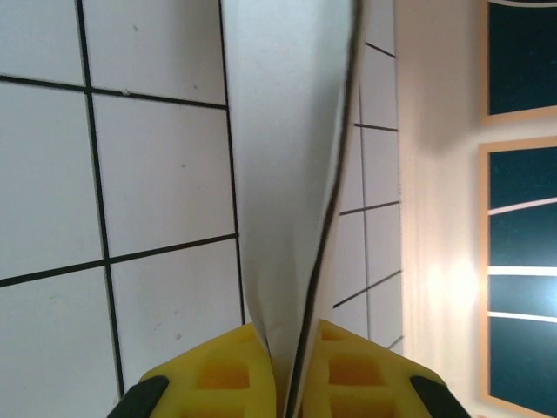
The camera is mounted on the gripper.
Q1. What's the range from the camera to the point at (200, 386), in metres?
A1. 0.065 metres

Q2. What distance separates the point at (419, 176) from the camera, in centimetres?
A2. 46.7 centimetres

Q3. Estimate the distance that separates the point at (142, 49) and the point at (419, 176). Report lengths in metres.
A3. 0.378 metres

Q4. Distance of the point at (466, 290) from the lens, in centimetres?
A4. 44.1 centimetres

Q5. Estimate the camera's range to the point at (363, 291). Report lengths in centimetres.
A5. 42.1 centimetres

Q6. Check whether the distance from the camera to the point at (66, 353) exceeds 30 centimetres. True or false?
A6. false

